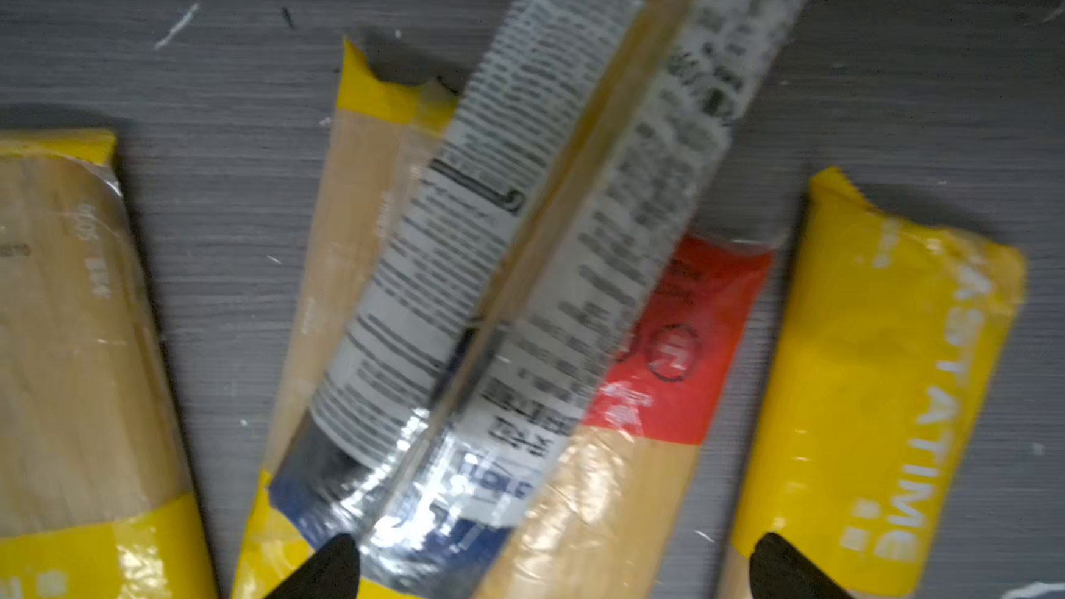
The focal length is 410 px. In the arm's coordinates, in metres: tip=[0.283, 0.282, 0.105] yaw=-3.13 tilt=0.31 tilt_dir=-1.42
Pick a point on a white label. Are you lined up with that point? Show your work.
White label: at (579, 1)
Going straight down, the gripper lands at: (562, 456)
Offset right in the picture: about 0.006 m
Offset up in the picture: about 0.133 m
Picture right, in the arm's axes = (cos(yaw), sin(yaw)) = (cos(-3.13), sin(-3.13)) = (-1.000, -0.012)
Picture up, in the arm's axes = (-sin(yaw), cos(yaw)) = (0.012, -1.000)
Move = offset right * picture right + offset up * picture up = 0.006 * (-1.000, -0.012) + 0.133 * (0.012, -1.000) = (-0.004, -0.133) m
Goal = tip + move = (0.283, 0.282) + (-0.004, -0.133) = (0.279, 0.149) m
Length of the move = sqrt((-0.004)^2 + (-0.133)^2) = 0.133 m
Lined up (within 0.02 m)? 0.133 >= 0.02, so no
